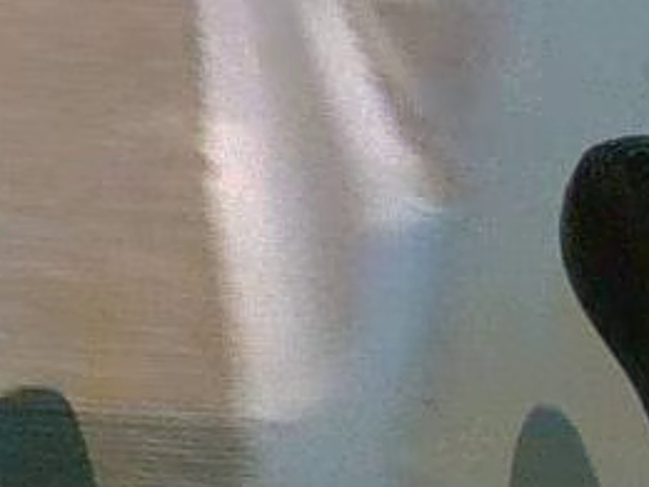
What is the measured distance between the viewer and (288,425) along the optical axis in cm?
16.1

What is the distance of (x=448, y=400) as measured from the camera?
0.16m

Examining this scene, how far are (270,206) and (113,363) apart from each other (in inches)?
2.26

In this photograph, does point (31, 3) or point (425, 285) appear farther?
point (31, 3)

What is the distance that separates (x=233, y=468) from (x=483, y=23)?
0.08m

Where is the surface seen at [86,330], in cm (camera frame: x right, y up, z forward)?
(-4.0, -1.5, 17.1)

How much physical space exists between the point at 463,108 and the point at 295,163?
7.0 cm

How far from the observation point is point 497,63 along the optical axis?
5.33 inches

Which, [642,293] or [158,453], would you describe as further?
[158,453]

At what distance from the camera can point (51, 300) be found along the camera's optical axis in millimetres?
177

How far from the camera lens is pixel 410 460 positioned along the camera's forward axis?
0.17m

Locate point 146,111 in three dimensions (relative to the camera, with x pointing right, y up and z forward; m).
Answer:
(-0.045, 0.033, 0.252)

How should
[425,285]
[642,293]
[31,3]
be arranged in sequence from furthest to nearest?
[31,3] → [425,285] → [642,293]

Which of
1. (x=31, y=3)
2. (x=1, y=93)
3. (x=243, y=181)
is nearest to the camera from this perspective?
(x=243, y=181)

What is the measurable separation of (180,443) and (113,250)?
4.9cm

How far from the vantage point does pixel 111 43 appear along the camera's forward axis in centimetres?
29.6

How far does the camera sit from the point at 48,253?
19.0 centimetres

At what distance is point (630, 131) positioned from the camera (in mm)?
141

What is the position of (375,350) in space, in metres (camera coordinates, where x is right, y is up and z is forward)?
(0.007, -0.015, 0.156)

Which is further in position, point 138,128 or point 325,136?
point 138,128

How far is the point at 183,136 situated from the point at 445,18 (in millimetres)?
108

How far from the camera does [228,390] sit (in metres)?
0.16
